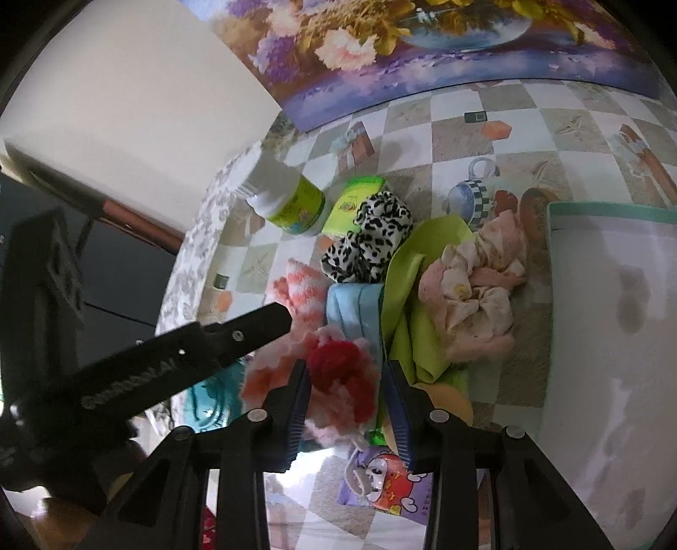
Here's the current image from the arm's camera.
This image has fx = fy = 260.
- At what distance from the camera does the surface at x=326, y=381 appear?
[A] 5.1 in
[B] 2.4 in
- [A] 5.1 in
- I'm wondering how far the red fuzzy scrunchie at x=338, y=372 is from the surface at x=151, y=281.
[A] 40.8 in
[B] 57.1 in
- [B] 57.1 in
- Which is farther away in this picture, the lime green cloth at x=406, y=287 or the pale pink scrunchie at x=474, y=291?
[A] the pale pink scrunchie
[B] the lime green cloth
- [B] the lime green cloth
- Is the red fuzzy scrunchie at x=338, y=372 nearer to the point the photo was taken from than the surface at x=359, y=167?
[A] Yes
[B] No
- [A] Yes
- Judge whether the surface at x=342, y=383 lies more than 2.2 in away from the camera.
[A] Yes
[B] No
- [A] Yes
